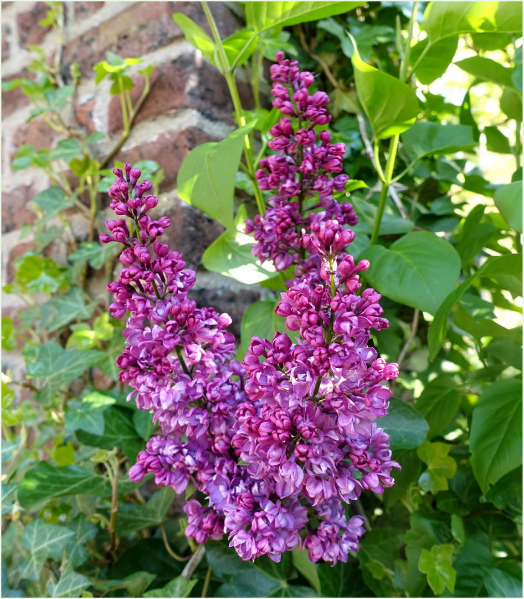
1. What's the depth to the large green leaf near (212,175)?
a: 85.2 cm b: 32.1 cm c: 138.7 cm d: 52.3 cm
b
